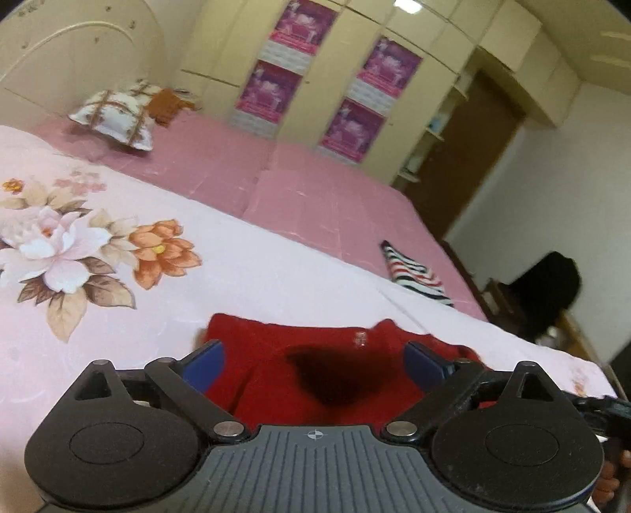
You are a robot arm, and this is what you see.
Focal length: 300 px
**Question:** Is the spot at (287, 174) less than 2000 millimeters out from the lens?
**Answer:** Yes.

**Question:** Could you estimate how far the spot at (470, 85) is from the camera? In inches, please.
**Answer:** 82.3 inches.

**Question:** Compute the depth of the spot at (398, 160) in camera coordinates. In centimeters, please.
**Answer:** 227.2 centimeters.

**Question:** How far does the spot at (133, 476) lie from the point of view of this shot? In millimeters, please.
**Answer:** 39 millimeters.

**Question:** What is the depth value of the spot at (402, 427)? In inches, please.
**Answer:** 2.4 inches.

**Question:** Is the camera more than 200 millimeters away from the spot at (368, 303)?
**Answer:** Yes.

